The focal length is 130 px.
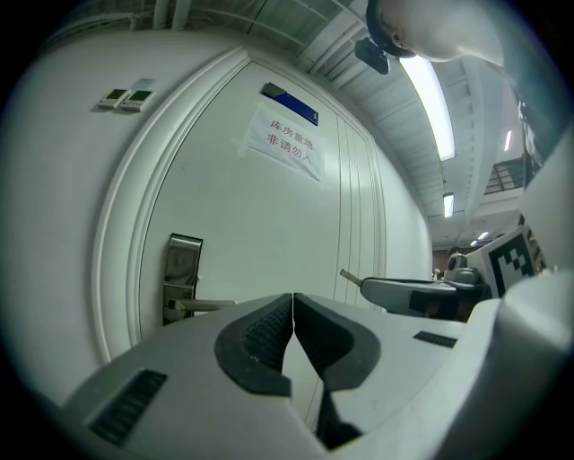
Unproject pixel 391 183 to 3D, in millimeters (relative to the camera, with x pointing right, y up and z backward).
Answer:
(914, 405, -1019)

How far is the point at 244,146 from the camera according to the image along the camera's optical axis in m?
0.349

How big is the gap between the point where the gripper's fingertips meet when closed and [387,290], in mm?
99

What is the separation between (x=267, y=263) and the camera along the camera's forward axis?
0.348m

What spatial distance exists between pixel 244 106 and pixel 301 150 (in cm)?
26.1

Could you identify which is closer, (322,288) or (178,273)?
(178,273)

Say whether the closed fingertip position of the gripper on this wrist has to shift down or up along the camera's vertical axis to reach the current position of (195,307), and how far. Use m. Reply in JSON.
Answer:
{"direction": "down", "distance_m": 0.088}

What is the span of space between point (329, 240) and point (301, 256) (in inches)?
5.35

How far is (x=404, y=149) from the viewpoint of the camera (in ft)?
4.253

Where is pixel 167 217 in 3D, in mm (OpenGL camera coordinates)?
(-268, 24, -237)

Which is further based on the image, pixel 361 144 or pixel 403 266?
pixel 403 266

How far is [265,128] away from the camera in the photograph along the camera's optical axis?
39.4cm

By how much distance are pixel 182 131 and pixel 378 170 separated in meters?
1.057

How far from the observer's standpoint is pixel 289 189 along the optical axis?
414mm

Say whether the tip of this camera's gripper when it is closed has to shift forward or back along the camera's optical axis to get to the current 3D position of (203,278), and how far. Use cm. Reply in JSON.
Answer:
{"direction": "forward", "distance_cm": 15.1}

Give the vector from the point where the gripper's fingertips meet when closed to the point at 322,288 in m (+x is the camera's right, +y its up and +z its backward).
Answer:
(0.104, -0.153, -0.324)

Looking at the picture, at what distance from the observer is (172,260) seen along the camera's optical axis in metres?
0.227

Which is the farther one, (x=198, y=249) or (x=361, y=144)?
(x=361, y=144)

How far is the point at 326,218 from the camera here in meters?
0.483

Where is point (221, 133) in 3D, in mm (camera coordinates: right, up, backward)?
(-196, 272, -316)

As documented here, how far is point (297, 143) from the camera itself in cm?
45.7

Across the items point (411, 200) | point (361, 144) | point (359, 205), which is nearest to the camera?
point (359, 205)

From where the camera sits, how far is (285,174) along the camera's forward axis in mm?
413

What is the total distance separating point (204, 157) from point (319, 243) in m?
0.426

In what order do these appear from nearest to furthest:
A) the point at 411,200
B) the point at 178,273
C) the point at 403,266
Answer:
the point at 178,273 < the point at 403,266 < the point at 411,200

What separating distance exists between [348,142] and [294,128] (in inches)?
15.78

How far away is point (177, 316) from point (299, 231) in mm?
381
